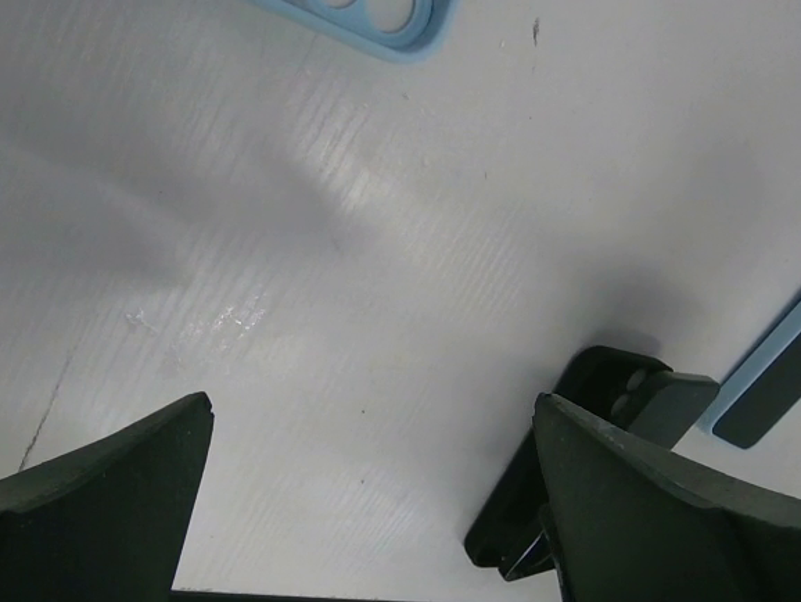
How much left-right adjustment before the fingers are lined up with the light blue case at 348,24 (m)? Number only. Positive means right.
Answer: -0.007
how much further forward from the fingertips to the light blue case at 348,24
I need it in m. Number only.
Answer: 0.084
